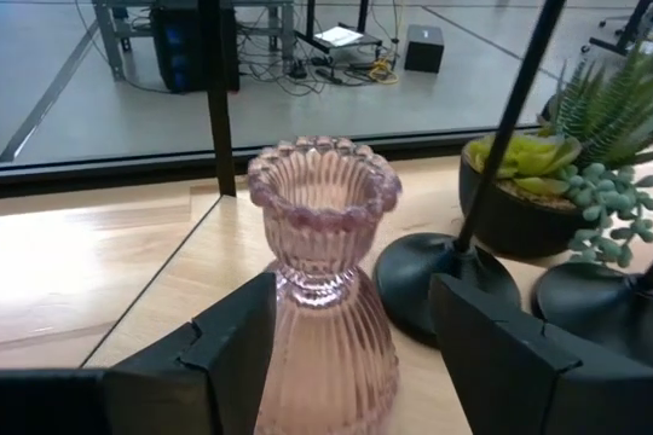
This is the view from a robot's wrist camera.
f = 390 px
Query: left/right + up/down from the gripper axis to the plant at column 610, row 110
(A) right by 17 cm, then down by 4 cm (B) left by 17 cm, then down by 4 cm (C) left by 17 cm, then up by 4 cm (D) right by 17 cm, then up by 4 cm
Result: (D) right by 17 cm, then up by 4 cm
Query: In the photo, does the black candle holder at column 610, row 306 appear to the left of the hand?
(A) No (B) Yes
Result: (A) No
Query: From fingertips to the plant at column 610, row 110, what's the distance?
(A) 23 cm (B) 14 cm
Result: (A) 23 cm
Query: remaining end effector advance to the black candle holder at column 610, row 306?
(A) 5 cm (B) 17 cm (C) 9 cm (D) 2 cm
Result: (A) 5 cm
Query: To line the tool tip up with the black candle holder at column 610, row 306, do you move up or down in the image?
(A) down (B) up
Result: (A) down
